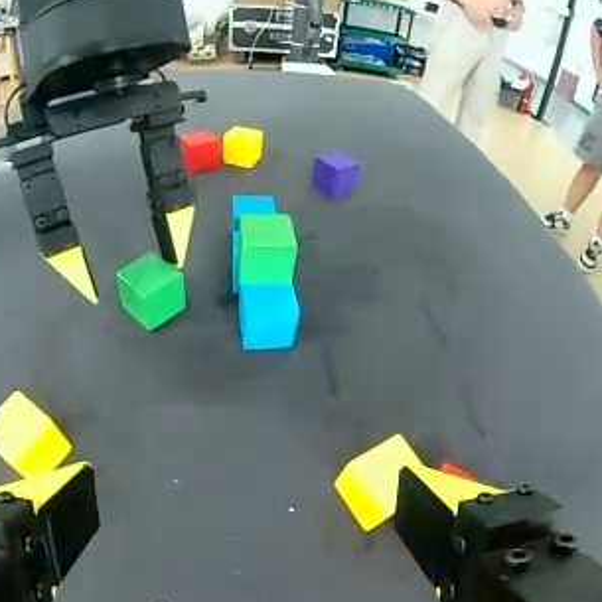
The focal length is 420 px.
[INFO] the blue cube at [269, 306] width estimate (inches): 1.3
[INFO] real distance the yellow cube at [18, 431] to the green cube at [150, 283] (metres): 0.112
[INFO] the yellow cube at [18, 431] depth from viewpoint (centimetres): 16.7
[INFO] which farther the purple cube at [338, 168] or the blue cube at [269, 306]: purple cube
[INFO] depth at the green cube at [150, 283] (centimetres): 23.5
